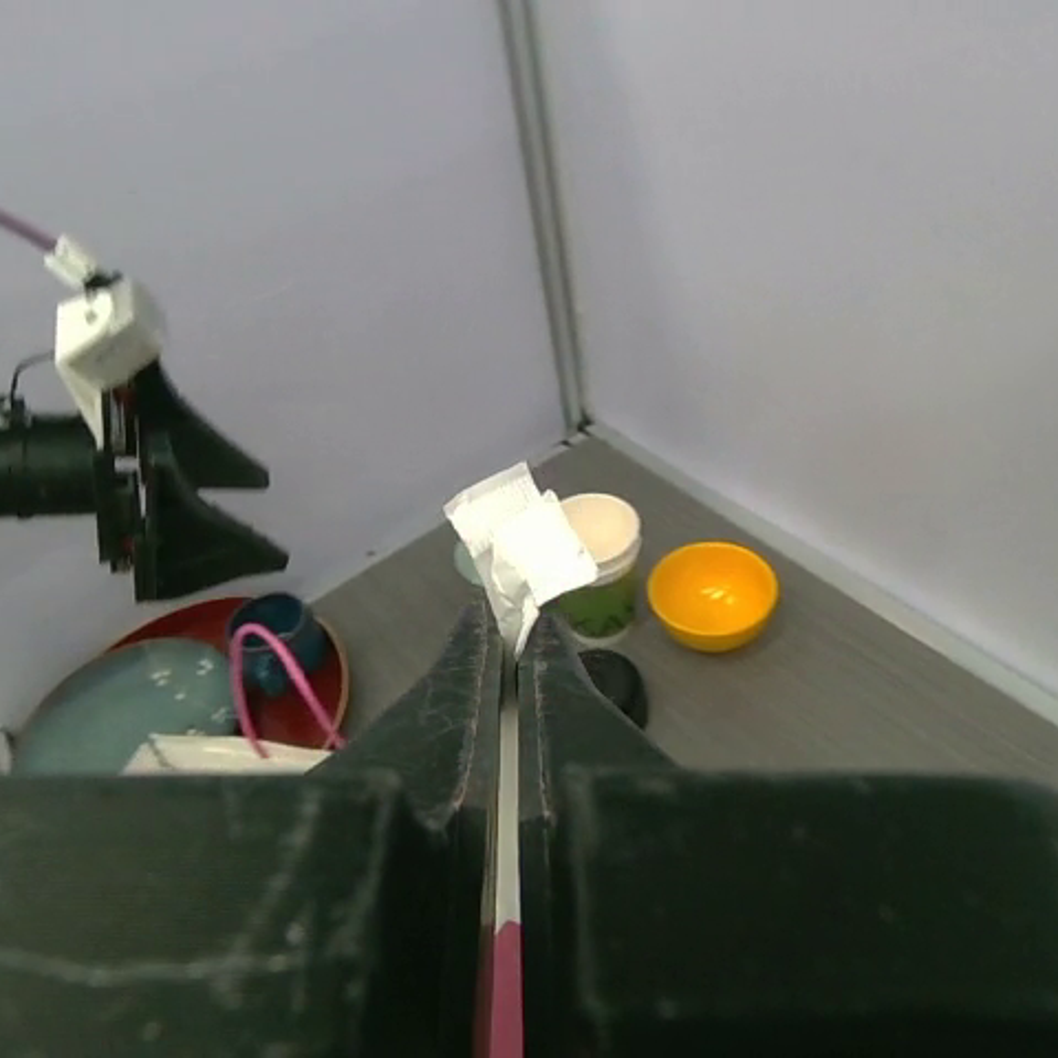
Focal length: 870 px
1. What is the true 3D distance from the red plate seen at (287,721) to the orange bowl seen at (713,594)? Roughly is fine.
about 41 cm
2. How far from the camera would you say the red plate seen at (287,721) is? Roughly is fine.
about 79 cm
3. Give me the width of the orange bowl seen at (713,594), please. Roughly is fine.
about 11 cm
